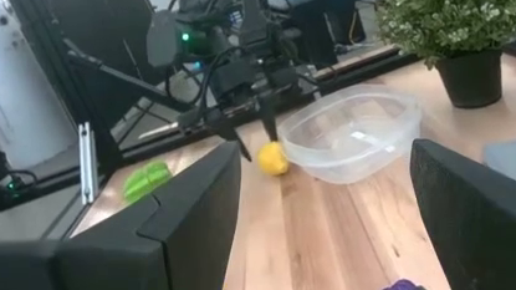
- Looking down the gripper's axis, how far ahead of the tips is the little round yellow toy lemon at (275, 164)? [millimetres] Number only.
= 357
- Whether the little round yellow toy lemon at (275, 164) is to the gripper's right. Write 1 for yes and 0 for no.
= 0
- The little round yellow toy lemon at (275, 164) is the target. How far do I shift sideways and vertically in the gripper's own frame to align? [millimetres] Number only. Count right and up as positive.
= [-29, -223]
